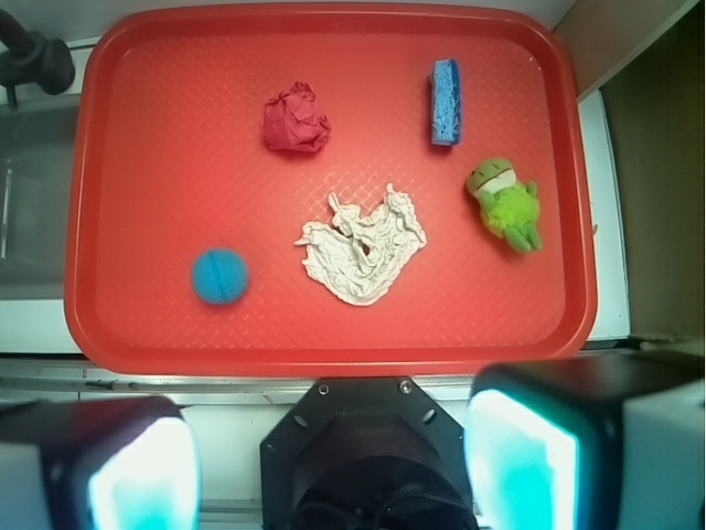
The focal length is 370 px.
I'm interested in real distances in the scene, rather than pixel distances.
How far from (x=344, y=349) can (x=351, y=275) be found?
2.36 inches

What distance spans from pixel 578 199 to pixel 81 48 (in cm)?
47.3

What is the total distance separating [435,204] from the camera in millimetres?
309

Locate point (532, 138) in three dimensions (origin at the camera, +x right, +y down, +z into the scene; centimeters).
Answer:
(17.6, -11.7, 31.5)

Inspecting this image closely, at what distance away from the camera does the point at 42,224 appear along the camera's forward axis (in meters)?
0.306

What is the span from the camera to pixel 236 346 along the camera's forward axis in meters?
0.294

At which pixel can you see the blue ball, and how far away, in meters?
[218, 275], 0.273 meters

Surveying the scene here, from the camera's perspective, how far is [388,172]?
0.309 metres

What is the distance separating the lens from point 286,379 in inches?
11.55

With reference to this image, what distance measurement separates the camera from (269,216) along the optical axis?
0.999 feet

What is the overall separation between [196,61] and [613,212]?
405mm

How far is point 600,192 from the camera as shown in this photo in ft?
1.060

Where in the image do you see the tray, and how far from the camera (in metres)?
(142, 166), 0.305 metres

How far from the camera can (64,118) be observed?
0.312m

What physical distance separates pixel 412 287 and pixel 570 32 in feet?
0.901

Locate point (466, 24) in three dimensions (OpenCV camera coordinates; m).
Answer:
(0.118, -0.222, 0.315)
